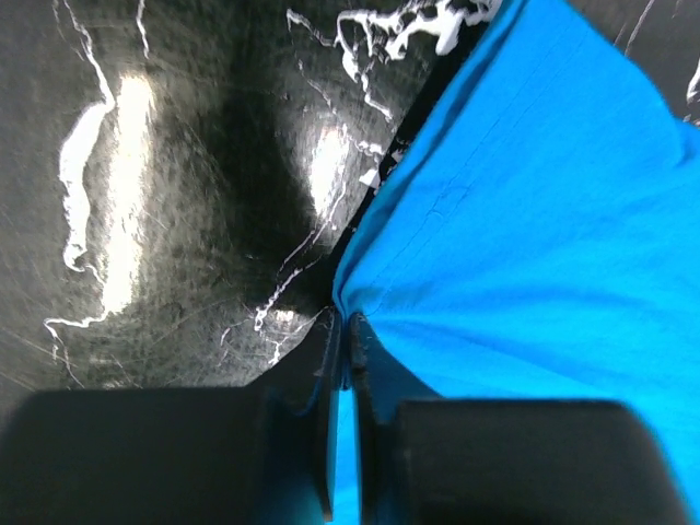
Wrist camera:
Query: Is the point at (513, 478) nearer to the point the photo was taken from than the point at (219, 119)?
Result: Yep.
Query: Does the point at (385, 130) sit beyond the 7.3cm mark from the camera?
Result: Yep.
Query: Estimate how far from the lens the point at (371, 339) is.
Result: 11.2cm.
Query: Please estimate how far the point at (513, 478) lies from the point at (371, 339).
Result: 8.2cm.
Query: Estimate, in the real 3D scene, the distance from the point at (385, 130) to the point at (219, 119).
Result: 4.8cm.
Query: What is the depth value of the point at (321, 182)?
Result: 13.0cm.
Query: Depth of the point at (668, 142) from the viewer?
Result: 14.3cm.
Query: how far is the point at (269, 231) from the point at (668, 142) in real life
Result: 13.7cm.
